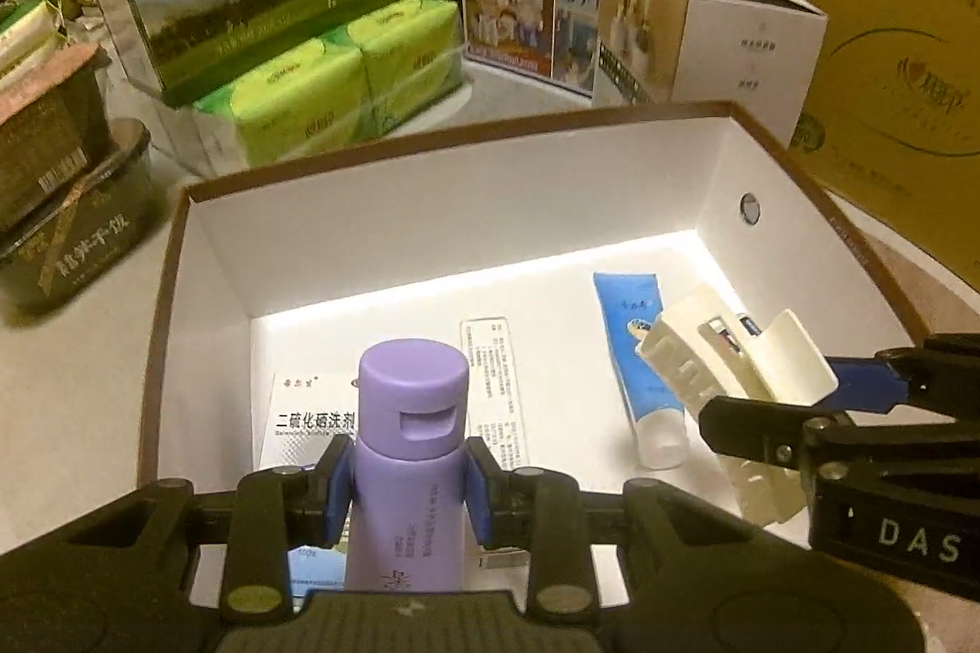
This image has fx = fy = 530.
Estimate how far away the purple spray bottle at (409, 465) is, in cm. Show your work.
True size: about 2.7 cm
Endpoints: (354, 463), (463, 467)
Size in pixels = sqrt((463 - 354)^2 + (467 - 463)^2) = 109 px
Distance = focal length * true size / size in pixels = 530 * 2.7 / 109 = 13.1 cm
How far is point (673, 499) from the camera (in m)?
0.084
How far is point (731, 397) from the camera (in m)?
0.140
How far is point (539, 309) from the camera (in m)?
0.329
